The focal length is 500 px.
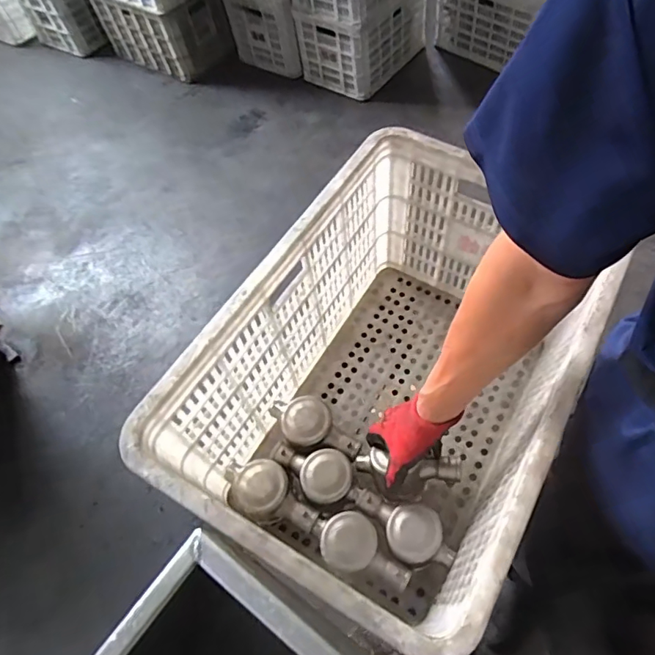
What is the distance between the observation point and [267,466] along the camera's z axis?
2.319 feet

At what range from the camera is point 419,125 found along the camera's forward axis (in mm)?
2240

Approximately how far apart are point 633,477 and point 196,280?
1568 millimetres

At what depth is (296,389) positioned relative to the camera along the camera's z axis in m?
0.827

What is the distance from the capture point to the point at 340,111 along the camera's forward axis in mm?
2183

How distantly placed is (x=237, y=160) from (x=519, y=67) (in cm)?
190.2

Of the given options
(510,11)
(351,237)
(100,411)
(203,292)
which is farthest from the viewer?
(510,11)

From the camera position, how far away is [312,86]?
88.75 inches

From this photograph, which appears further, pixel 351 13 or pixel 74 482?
pixel 351 13

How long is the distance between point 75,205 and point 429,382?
183.1 centimetres

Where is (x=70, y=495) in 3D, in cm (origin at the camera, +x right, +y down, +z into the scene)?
(-70.0, 46.0, 143.8)

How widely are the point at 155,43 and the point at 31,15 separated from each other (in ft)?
1.565

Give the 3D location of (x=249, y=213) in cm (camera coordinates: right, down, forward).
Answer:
(-29.3, -44.3, 193.0)

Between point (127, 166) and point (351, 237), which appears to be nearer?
point (351, 237)

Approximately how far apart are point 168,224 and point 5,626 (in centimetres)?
126.6

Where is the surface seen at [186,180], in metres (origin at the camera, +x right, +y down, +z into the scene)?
(-0.541, -0.577, 1.968)

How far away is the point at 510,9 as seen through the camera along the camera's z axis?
2.104 metres

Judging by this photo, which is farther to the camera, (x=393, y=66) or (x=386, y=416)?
(x=393, y=66)

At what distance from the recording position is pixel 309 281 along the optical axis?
27.59 inches

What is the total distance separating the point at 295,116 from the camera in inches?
85.08

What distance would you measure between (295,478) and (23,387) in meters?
1.284

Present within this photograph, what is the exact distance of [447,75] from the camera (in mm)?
2316

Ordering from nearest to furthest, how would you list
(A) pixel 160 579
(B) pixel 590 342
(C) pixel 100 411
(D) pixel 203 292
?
(A) pixel 160 579
(B) pixel 590 342
(C) pixel 100 411
(D) pixel 203 292
